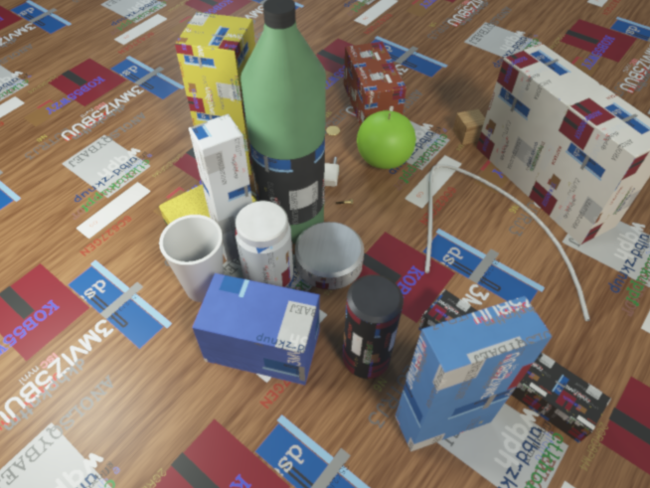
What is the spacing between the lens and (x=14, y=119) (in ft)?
2.852

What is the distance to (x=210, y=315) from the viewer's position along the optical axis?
569 mm

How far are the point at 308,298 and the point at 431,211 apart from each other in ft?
0.846

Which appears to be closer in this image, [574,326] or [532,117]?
[574,326]

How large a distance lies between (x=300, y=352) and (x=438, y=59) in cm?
64.2

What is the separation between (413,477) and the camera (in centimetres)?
55.7

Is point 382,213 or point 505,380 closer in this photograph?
point 505,380

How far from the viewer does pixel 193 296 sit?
66.1 centimetres

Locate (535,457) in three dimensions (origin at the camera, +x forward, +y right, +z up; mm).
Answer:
(571, 209, -213)

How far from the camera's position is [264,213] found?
0.602 m

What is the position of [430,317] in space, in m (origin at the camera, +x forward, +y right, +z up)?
(0.624, 0.117, -0.081)

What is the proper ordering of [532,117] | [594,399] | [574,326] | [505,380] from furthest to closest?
[532,117], [574,326], [594,399], [505,380]

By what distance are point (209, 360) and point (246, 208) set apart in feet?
0.577

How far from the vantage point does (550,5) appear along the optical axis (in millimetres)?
1072

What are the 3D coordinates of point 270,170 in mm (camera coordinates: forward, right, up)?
(620, -61, 83)

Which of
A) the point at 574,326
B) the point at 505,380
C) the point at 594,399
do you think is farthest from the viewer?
the point at 574,326

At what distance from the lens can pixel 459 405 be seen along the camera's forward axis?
0.498 metres

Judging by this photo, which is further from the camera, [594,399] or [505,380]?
[594,399]

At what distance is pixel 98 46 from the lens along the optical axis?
99.2 centimetres

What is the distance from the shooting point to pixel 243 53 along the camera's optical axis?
2.173 ft

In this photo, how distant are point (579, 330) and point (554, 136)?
234mm

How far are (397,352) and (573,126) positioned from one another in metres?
0.334

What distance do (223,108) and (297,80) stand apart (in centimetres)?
20.5
